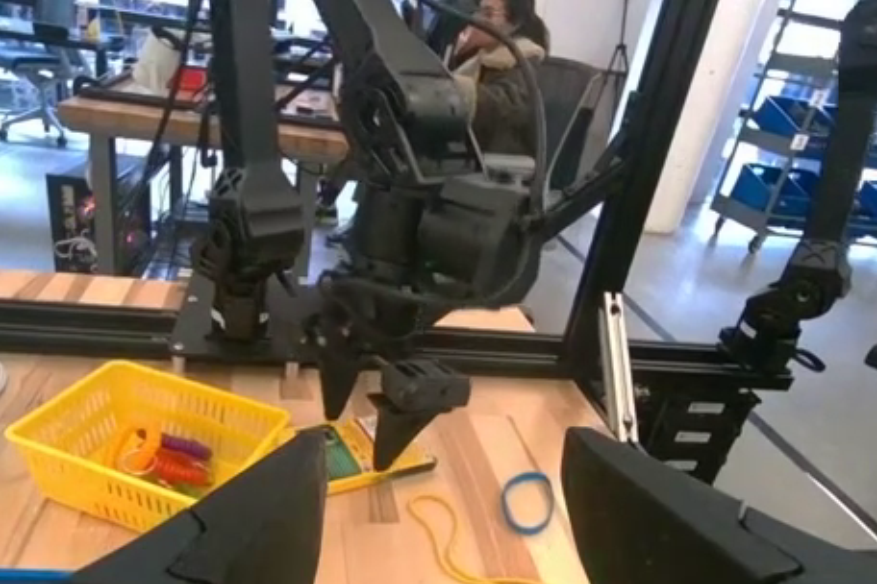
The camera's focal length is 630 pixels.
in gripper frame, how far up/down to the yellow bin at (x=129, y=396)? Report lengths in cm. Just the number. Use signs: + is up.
-14.5

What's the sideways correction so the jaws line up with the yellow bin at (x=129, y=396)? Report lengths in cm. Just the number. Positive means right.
-21.9

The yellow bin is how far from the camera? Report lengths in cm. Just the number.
48.4

